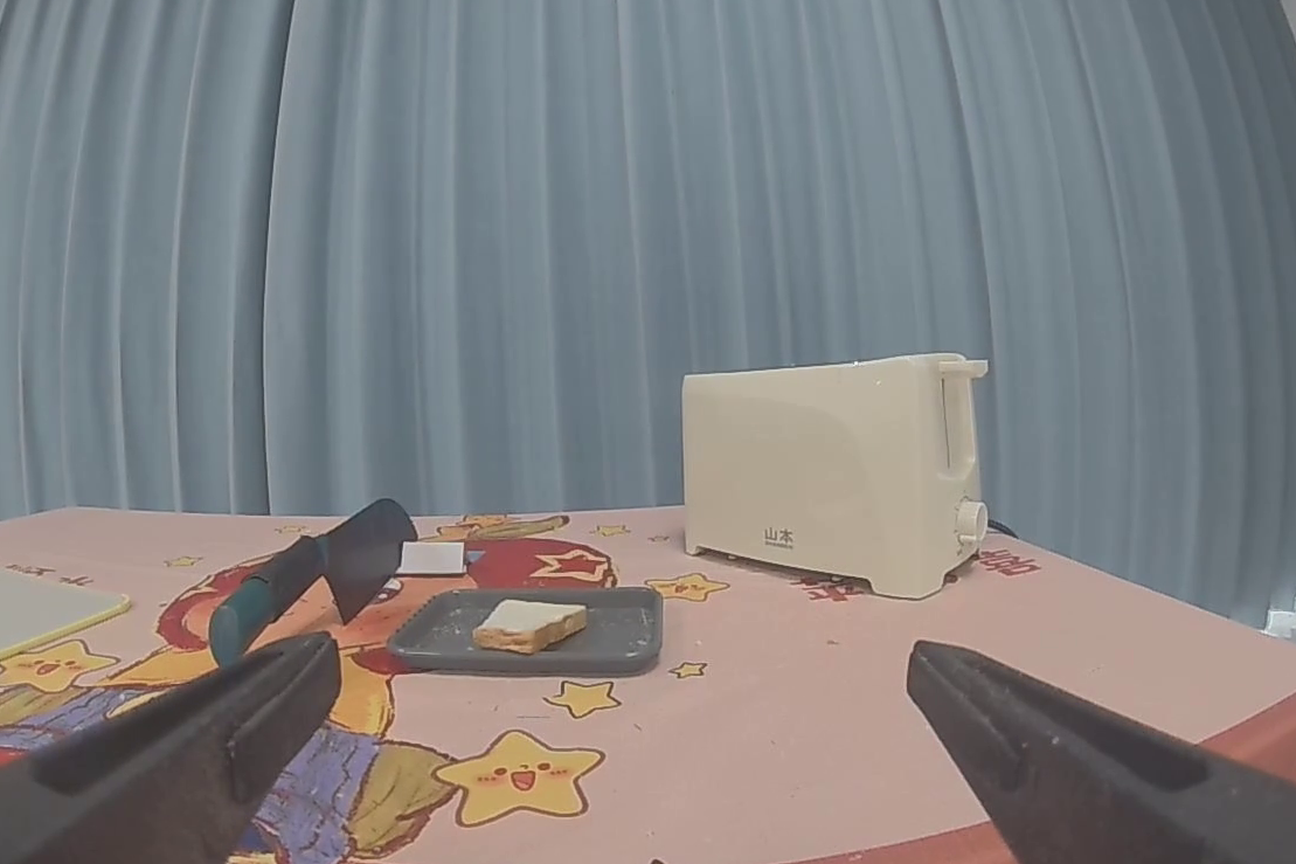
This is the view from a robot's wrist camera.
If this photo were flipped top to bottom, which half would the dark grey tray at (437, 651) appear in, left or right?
Left
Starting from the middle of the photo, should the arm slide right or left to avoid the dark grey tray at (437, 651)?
Right
